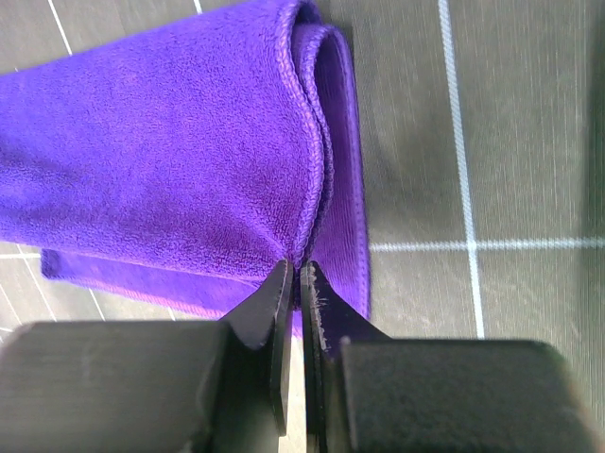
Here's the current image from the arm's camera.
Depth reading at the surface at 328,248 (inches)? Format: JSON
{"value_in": 7.1}
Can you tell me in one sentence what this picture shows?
A dark robot gripper is holding the edge of a folded purple-blue cloth that lies on a dark surface marked with white grid lines.
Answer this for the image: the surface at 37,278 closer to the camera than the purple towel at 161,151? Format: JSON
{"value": false}
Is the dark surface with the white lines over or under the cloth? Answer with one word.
Under
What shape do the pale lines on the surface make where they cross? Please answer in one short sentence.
They form a grid of rectangles.
